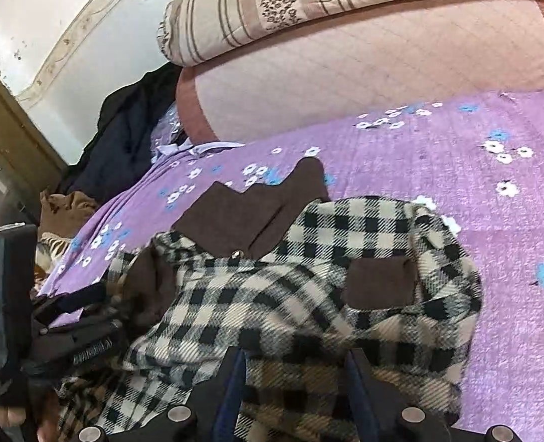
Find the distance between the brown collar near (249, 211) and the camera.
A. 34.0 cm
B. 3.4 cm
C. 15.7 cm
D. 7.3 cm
A
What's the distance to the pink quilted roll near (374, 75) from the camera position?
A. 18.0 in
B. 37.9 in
A
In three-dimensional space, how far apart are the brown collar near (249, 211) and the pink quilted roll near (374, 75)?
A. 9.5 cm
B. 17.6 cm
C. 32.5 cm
C
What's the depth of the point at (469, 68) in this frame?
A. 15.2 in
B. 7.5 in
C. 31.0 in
A
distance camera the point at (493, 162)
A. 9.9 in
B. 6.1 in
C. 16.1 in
A
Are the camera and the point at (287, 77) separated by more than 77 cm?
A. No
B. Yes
A
